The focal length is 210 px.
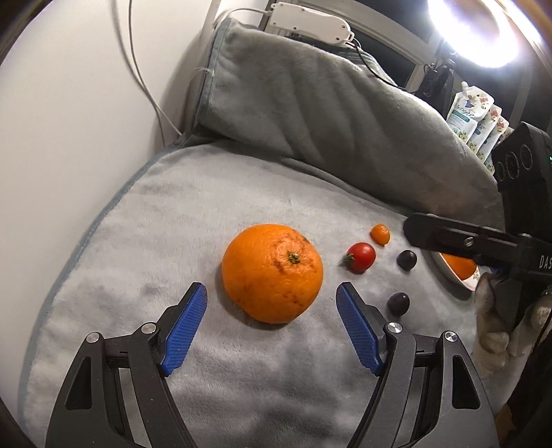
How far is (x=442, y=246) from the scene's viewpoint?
0.285 ft

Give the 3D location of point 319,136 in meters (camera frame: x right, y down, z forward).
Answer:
(0.070, -0.138, 0.289)

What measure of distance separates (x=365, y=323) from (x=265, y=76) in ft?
1.005

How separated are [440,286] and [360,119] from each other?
278 millimetres

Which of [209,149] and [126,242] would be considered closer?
[126,242]

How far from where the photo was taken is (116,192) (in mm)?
185

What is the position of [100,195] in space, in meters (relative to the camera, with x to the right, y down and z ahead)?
(-0.169, -0.033, 0.157)

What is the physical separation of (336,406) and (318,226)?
18.9 centimetres

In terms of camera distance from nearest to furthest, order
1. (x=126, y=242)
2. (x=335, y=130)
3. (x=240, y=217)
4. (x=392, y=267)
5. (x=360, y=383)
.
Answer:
(x=360, y=383)
(x=126, y=242)
(x=240, y=217)
(x=392, y=267)
(x=335, y=130)

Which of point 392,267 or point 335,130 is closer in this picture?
point 392,267

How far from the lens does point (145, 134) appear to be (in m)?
0.205

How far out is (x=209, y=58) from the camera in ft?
0.651

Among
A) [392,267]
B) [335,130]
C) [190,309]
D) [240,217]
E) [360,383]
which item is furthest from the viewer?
[335,130]

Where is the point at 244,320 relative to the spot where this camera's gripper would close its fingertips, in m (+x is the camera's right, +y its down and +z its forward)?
(-0.020, 0.031, 0.011)

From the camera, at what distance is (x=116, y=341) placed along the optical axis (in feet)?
0.207

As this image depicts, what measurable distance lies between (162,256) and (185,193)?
83mm

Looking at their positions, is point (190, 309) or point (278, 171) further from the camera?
point (278, 171)

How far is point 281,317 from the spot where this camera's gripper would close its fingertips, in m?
0.024

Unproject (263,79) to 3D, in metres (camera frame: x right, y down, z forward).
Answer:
(-0.012, -0.210, 0.244)

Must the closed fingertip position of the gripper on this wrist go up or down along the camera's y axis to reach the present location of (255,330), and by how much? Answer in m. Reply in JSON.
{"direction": "down", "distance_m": 0.037}

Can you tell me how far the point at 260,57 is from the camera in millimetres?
222

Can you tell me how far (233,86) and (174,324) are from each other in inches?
11.06

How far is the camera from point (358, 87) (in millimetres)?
227

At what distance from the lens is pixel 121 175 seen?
186mm

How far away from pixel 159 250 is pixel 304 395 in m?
0.158

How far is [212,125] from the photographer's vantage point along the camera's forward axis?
0.858 feet

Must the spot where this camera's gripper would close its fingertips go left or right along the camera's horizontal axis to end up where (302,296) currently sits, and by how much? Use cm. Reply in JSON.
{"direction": "right", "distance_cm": 1.9}
